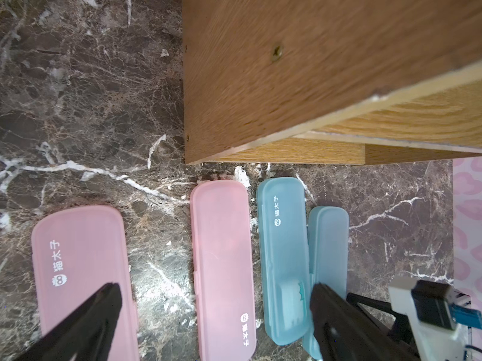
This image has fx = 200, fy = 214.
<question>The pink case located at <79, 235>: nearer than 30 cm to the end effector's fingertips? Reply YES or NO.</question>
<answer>YES.</answer>
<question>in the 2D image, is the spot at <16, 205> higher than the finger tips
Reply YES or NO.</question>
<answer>YES.</answer>
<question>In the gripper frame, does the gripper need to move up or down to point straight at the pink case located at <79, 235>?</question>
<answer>Down.</answer>
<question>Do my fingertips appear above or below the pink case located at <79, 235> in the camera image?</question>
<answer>Below.</answer>
